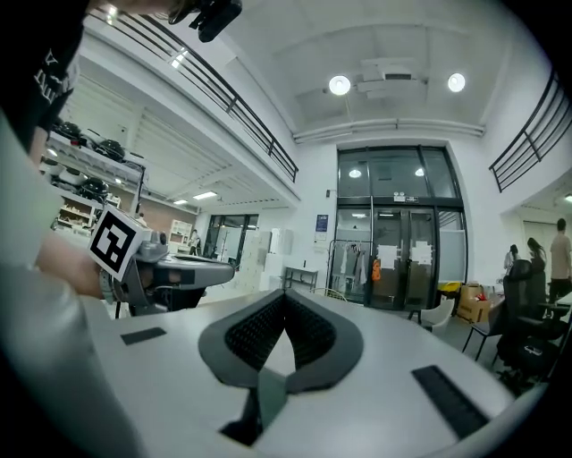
[request] What is the distance between the camera and the spot at (266,268)? Reply in plain English.
[reply] The spot at (266,268) sits 10.7 ft from the camera.
[request] What is the distance between the camera and the spot at (351,217)? Reply in plain English.
[reply] The spot at (351,217) sits 11.0 ft from the camera.
[request] What is the distance between the camera and the spot at (270,268)? Reply in plain English.
[reply] The spot at (270,268) sits 10.5 ft from the camera.
[request] What is the distance between the camera and the spot at (294,256)? Reply in plain English.
[reply] The spot at (294,256) sits 11.4 ft from the camera.
[request] What is the distance between the camera and the spot at (307,121)? Reply in plain English.
[reply] The spot at (307,121) sits 13.9 ft from the camera.
